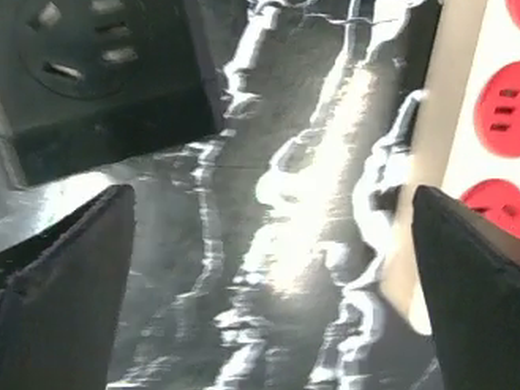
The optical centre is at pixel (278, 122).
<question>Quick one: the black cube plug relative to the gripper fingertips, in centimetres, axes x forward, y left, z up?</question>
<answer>(-0.3, 4.5, 4.0)</answer>
